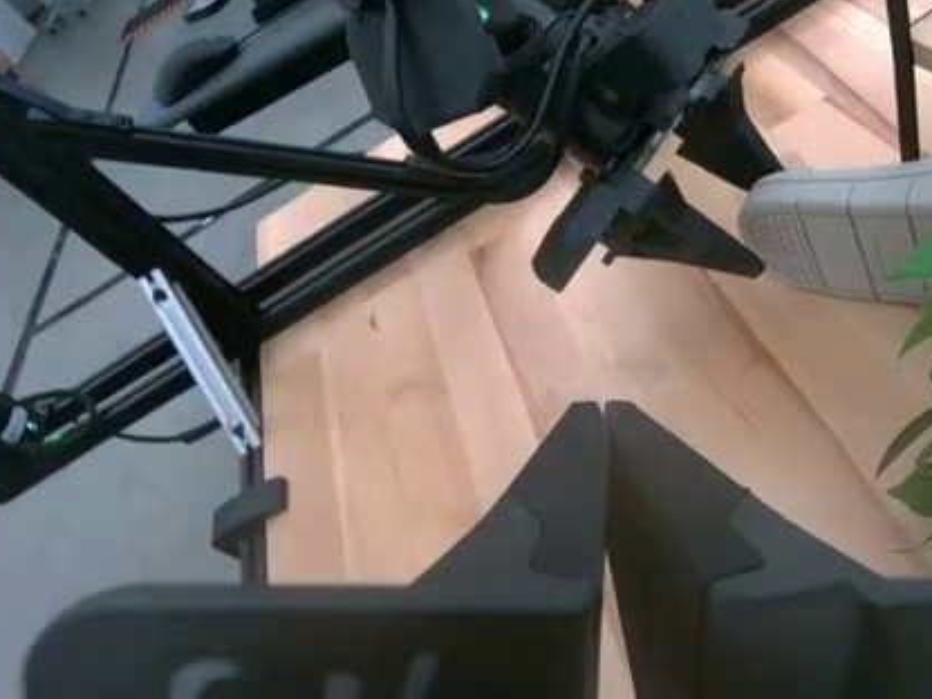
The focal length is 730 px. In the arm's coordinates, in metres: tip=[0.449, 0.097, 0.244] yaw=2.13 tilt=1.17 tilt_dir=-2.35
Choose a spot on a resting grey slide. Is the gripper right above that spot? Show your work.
Resting grey slide: at (832, 220)
Where the gripper would land: below the picture
Error right in the picture ≈ 0.049 m
Error up in the picture ≈ 0.202 m
Picture right, in the arm's axes = (cos(yaw), sin(yaw)) = (cos(2.13), sin(2.13)) = (-0.531, 0.848)
Picture up, in the arm's axes = (-sin(yaw), cos(yaw)) = (-0.848, -0.531)
Move = error right × picture right + error up × picture up = 0.049 × (-0.531, 0.848) + 0.202 × (-0.848, -0.531) = (-0.197, -0.066) m
Target = tip + move = (0.449, 0.097) + (-0.197, -0.066) = (0.252, 0.031) m
Length of the move = √((-0.197)² + (-0.066)²) = 0.208 m
Lined up (within 0.02 m)? 0.208 ≥ 0.02, so no
